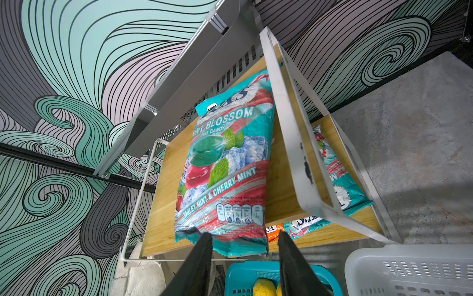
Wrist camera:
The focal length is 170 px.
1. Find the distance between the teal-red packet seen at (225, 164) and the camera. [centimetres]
Roughly 13.8 cm.
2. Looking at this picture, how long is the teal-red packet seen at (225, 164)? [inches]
close to 6.5 in
